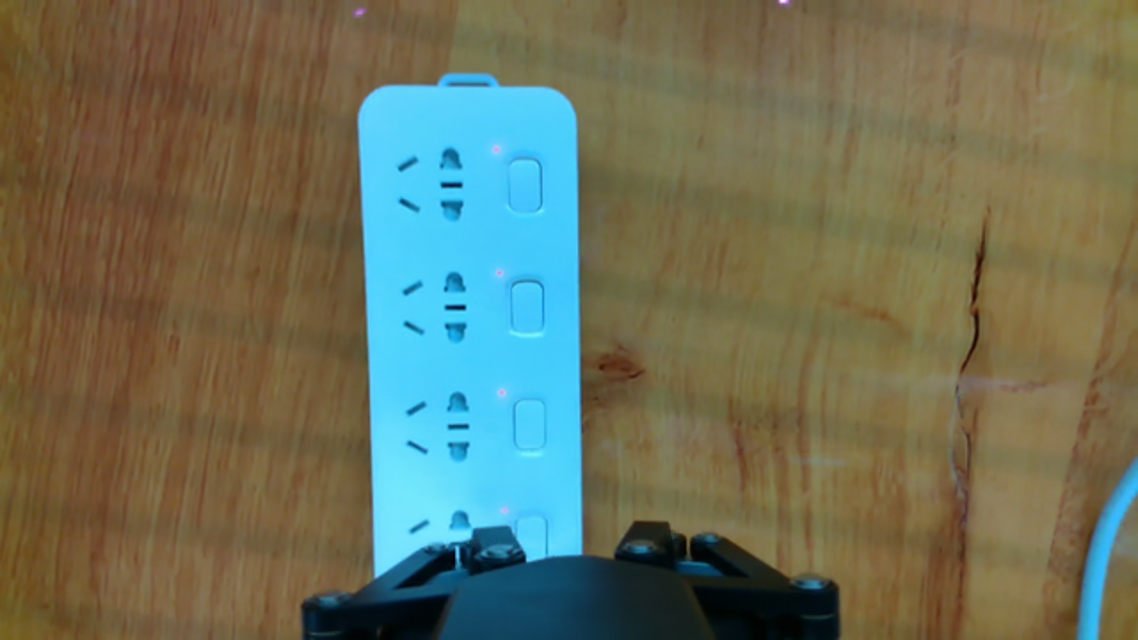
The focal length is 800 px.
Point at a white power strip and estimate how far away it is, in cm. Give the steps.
Position in the image: (468, 141)
Endpoints: (368, 326), (578, 318)
Size in the image = √((578 - 368)² + (326 - 318)²) = 210 px
Actual size ≈ 7.3 cm
Depth = focal length · actual size / size in the image = 800 · 7.3 / 210 = 27.8 cm
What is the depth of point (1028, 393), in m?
0.331
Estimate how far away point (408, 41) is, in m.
0.299
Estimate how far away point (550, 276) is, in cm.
28.4
